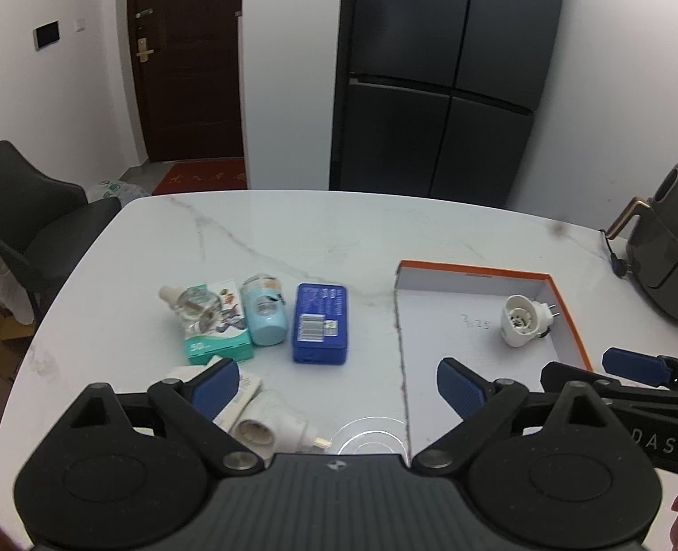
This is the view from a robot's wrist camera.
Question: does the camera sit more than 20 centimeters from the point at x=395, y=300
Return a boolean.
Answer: True

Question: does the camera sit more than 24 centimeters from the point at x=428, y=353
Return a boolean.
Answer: True

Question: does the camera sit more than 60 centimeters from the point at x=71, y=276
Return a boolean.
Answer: False

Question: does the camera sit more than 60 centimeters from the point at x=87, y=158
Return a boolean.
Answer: True

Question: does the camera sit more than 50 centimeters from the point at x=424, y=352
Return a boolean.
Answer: False

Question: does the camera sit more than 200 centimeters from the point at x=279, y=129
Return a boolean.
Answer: False

